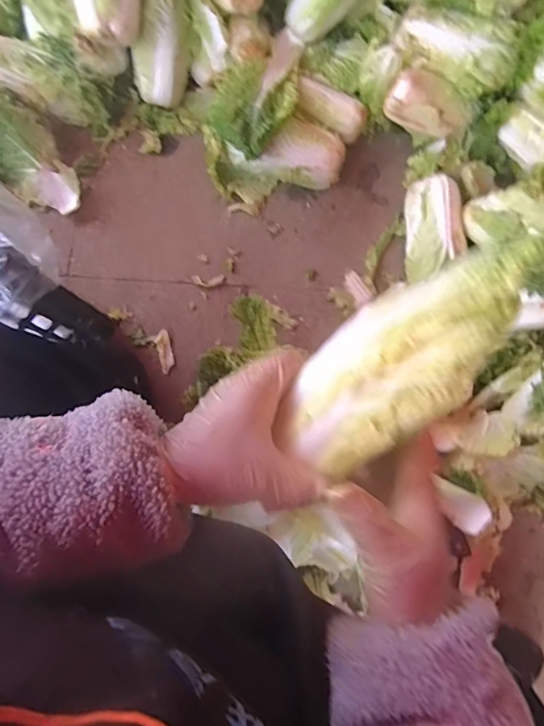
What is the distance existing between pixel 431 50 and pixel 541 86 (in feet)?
0.545

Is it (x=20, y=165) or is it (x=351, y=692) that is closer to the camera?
(x=351, y=692)

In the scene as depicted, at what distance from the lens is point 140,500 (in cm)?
25.7

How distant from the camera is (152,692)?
19.8 centimetres

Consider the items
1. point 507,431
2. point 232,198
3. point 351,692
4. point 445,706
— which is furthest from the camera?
point 232,198

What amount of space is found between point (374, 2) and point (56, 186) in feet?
1.948

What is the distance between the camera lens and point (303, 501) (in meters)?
0.283

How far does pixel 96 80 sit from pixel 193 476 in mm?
767

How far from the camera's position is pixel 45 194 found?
2.631ft

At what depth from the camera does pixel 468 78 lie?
693 mm

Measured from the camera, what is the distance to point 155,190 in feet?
2.706

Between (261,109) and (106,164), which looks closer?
(261,109)

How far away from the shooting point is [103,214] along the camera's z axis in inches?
32.47

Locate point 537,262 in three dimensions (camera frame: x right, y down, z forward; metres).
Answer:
(0.329, -0.125, 0.589)

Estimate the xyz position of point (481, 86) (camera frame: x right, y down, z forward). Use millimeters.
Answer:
(311, -410, 695)

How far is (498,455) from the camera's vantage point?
2.261 feet

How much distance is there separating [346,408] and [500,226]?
1.611 ft

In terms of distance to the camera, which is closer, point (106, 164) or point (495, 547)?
point (495, 547)

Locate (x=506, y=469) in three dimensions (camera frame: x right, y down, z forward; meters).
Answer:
(0.335, 0.152, 0.689)

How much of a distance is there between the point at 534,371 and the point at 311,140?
478 millimetres

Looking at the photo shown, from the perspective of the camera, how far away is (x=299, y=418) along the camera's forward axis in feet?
0.981

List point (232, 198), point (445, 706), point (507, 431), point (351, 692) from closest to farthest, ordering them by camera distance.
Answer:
point (445, 706) → point (351, 692) → point (507, 431) → point (232, 198)

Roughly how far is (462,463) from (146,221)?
0.647 m
